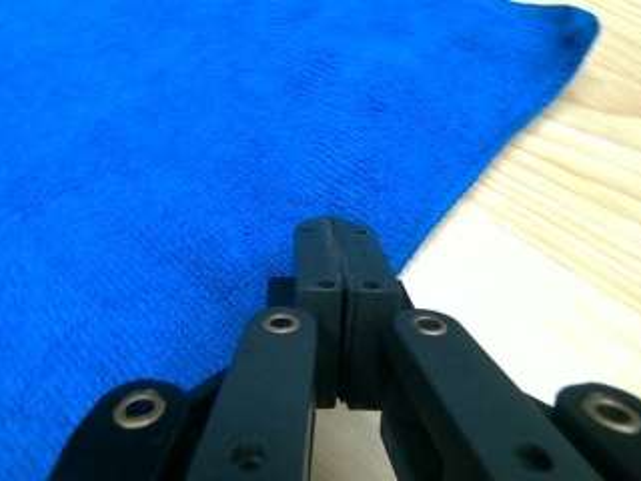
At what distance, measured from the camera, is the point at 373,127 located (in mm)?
145

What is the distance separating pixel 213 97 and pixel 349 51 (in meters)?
0.06

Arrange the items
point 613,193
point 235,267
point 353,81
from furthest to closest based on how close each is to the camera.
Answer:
point 353,81, point 613,193, point 235,267

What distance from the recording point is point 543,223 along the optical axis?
130 mm

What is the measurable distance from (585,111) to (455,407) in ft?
0.45

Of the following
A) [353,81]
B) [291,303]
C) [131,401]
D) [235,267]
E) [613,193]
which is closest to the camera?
[131,401]

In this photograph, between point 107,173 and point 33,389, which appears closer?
point 33,389

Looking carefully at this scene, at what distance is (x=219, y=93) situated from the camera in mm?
163

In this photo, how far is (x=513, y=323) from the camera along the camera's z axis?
0.377ft

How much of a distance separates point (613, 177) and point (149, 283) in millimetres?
143

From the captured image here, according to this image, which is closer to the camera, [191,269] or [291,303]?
[291,303]

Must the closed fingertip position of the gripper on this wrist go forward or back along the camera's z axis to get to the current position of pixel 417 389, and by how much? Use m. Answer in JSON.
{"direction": "back", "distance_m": 0.050}

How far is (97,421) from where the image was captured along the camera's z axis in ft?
0.17

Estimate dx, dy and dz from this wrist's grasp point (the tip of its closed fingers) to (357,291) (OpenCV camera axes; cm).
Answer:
(0.5, 0.2, -3.6)

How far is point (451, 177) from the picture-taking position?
0.13 meters

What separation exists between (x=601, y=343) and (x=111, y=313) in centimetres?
12.6

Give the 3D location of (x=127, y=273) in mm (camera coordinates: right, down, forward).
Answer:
(-54, 9, 118)

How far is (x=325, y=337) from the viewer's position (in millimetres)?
79

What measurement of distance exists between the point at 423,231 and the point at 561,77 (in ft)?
0.29

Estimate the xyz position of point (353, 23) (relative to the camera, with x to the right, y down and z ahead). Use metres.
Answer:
(0.013, -0.087, 0.175)

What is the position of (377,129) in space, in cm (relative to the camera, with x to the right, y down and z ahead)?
(1.8, -3.6, 14.4)

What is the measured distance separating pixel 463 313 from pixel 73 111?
157 millimetres

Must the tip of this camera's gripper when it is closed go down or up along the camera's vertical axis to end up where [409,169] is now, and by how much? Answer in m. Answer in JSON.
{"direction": "up", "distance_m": 0.028}

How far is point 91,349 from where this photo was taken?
103mm

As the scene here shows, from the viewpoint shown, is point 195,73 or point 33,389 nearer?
point 33,389

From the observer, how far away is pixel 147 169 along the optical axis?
144 millimetres

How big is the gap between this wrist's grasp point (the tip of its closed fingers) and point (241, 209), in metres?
0.03
